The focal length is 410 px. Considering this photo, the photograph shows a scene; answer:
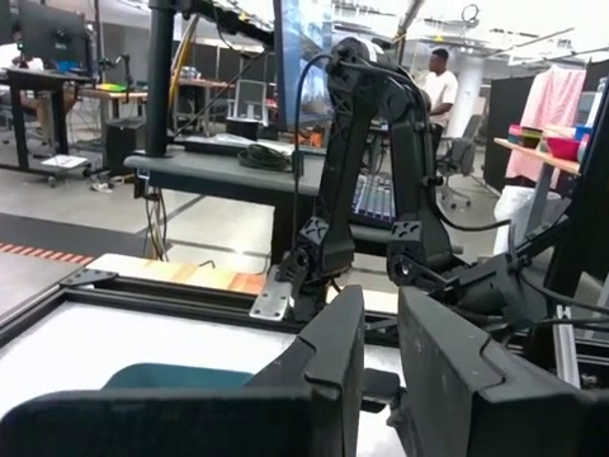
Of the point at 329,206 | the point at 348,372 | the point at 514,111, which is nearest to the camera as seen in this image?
the point at 348,372

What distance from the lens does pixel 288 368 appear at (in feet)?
0.210

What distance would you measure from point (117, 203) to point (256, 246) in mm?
1396

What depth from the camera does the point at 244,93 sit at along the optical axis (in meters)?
5.928

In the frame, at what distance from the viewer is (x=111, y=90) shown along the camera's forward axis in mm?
4265

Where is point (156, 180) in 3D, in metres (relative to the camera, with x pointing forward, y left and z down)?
(0.968, 0.332, -0.108)

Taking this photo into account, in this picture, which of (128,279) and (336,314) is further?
(128,279)

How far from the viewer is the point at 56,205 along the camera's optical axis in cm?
345.7

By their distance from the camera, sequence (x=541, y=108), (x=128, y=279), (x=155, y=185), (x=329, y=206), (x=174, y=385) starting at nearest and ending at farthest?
(x=174, y=385)
(x=329, y=206)
(x=128, y=279)
(x=155, y=185)
(x=541, y=108)

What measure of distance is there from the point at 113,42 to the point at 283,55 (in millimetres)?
4887

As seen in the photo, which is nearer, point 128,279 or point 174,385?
point 174,385

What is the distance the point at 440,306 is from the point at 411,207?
0.383 meters

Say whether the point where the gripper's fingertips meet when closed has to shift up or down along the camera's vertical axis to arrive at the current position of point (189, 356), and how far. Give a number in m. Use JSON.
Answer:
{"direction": "down", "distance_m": 0.145}

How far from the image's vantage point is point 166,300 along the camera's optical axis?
0.649 metres

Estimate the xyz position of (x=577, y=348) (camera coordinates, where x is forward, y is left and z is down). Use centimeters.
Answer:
(61.2, -43.8, 19.2)

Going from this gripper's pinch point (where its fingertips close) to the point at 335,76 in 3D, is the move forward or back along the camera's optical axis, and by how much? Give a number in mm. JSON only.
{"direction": "forward", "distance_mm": 379}

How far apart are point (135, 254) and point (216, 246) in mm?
529

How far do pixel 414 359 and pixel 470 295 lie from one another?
0.356m

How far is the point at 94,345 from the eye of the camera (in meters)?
0.552

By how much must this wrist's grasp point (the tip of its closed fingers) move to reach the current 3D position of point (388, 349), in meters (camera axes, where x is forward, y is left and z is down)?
(0.485, -0.104, 0.158)

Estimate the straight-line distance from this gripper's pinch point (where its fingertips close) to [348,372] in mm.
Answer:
46

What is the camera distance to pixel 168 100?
3.247 feet

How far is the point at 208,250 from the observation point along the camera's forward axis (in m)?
2.937

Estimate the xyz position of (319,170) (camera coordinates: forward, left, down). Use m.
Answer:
(1.051, -0.040, -0.147)

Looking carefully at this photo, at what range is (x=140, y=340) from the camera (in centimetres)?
57.1

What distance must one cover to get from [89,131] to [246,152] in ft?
15.556

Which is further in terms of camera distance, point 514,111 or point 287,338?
point 514,111
